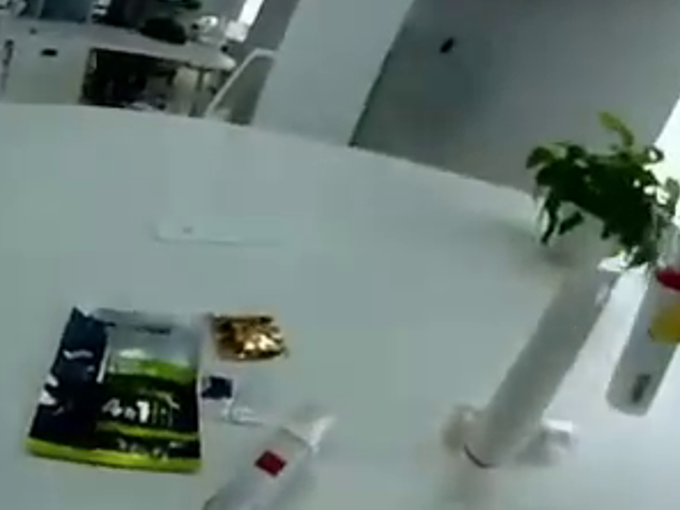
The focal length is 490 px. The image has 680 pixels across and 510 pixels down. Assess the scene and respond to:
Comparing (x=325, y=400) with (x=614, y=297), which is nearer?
(x=325, y=400)

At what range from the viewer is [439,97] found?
336.1cm

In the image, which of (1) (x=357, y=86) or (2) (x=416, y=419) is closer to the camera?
(2) (x=416, y=419)

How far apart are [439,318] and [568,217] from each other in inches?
22.49

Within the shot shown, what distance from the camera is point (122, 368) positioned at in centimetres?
32.6

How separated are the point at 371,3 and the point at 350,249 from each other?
2.593 m

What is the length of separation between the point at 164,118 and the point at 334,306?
2.338 ft

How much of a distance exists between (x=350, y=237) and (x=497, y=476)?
42.0 centimetres

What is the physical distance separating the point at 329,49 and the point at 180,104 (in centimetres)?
139.1

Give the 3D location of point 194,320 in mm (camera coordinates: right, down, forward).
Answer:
(-129, 52, 409)

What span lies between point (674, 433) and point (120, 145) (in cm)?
93.1

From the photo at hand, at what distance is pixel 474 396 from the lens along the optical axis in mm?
430

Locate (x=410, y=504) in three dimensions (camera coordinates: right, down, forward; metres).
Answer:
(0.041, 0.166, 0.293)

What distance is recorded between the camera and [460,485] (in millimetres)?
318

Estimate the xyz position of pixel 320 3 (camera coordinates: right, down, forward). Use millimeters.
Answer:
(-202, -1472, 2609)

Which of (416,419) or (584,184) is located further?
(584,184)

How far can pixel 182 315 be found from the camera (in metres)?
0.411

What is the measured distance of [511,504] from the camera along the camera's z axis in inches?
12.25

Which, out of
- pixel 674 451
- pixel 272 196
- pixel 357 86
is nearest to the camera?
pixel 674 451

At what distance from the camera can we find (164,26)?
2.685 metres

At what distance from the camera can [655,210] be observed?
830 mm

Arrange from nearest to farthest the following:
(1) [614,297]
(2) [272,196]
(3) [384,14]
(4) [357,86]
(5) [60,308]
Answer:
(5) [60,308]
(2) [272,196]
(1) [614,297]
(3) [384,14]
(4) [357,86]

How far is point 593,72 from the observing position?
2424mm
